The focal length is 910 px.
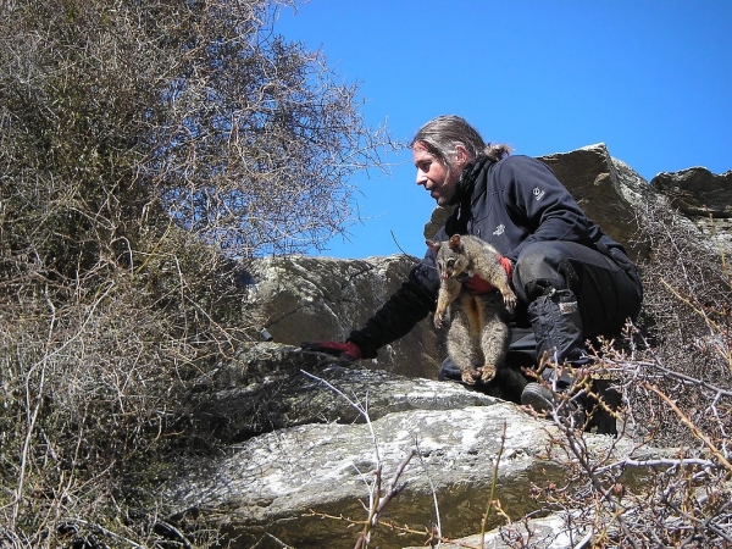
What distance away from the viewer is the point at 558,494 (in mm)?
3068

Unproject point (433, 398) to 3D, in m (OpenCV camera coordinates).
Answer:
(0.38, 0.70, 5.16)

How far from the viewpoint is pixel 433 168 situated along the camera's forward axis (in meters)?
6.02

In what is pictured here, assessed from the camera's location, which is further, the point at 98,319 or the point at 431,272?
the point at 431,272

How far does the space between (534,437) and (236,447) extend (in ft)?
5.11

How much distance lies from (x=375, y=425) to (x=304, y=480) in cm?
59

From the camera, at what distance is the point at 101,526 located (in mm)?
3965

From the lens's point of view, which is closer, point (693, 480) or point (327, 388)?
point (693, 480)

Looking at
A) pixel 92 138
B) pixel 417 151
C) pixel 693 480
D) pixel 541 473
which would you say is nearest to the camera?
pixel 693 480

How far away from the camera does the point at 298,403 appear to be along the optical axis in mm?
5180

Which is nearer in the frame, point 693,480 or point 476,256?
point 693,480

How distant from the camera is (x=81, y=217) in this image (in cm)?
497

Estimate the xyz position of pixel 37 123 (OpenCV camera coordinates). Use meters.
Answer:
(-1.85, -0.85, 5.11)

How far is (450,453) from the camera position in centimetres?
438

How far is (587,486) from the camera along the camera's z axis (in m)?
3.07

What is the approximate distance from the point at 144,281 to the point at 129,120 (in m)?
1.07

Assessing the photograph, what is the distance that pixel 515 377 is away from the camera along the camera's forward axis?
582 cm

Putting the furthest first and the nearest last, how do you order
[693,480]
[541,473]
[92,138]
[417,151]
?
1. [417,151]
2. [92,138]
3. [541,473]
4. [693,480]

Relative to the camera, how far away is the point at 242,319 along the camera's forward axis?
17.6 feet

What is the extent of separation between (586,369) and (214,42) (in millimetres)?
3803

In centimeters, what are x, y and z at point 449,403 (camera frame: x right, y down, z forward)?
(47, 73, 512)

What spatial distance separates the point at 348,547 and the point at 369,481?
0.34m

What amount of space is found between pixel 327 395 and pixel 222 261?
0.98 m
